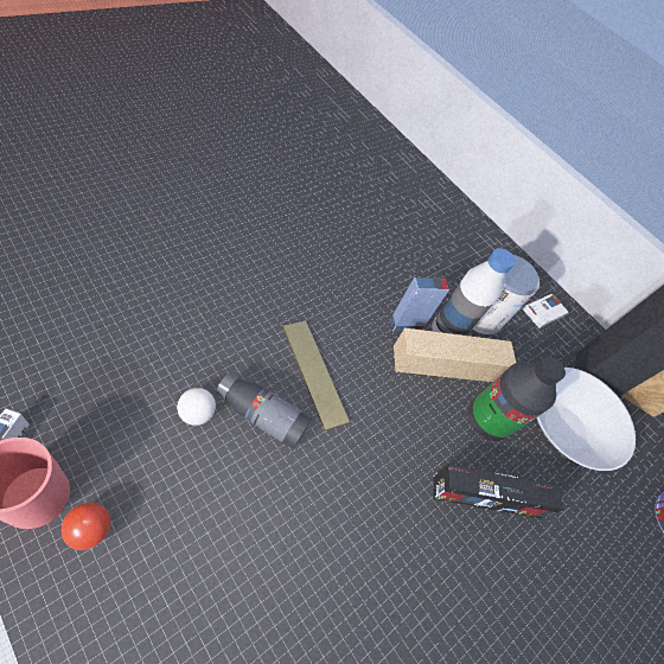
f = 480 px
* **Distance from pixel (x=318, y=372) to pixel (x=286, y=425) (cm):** 10.7
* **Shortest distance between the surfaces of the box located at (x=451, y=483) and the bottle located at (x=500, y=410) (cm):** 6.3
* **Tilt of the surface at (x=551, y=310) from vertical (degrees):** 90
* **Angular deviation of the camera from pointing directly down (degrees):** 35
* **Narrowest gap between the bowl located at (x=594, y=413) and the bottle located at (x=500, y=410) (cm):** 0.8
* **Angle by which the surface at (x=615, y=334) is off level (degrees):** 90
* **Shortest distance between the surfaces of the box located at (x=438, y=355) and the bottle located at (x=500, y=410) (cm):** 2.4
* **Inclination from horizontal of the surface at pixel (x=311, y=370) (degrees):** 0
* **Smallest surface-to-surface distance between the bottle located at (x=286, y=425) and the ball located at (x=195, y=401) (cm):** 0.7
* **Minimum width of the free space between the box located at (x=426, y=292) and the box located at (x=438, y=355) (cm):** 2.5
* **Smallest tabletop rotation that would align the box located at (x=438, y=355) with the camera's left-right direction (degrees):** 0
